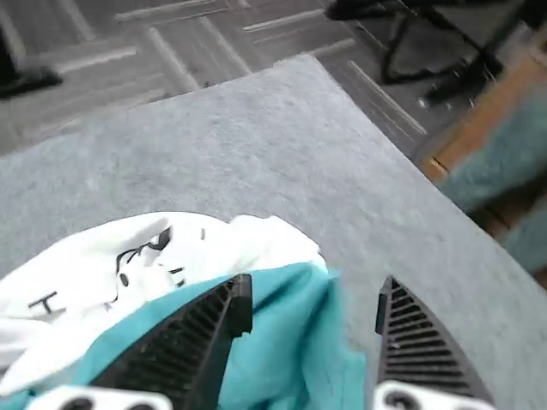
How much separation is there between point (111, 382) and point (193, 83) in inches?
54.47

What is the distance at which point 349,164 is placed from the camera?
0.396 metres

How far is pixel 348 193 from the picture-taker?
14.96 inches

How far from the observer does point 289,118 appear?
40.9 centimetres

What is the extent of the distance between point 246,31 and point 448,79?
2.680 ft

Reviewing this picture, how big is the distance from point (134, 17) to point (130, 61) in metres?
0.224

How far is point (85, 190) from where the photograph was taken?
32.9 centimetres

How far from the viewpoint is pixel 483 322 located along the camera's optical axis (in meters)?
0.345

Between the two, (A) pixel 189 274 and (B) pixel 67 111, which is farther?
(B) pixel 67 111

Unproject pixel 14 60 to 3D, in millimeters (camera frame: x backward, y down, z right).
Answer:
(-1247, -469, -840)

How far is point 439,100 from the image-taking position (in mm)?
1495

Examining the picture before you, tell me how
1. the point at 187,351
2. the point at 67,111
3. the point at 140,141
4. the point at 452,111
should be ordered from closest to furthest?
the point at 187,351, the point at 140,141, the point at 67,111, the point at 452,111

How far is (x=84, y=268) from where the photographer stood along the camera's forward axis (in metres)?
0.282

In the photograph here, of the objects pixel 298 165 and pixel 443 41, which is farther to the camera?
pixel 443 41

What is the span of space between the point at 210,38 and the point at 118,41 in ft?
1.092

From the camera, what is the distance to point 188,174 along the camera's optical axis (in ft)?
1.167

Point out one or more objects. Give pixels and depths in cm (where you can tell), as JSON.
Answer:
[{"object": "white shirt", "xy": [127, 256], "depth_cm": 29.7}, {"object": "crumpled teal shirt", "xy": [290, 351]}]

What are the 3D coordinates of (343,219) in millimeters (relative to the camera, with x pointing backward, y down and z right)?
(-366, 13, 65)
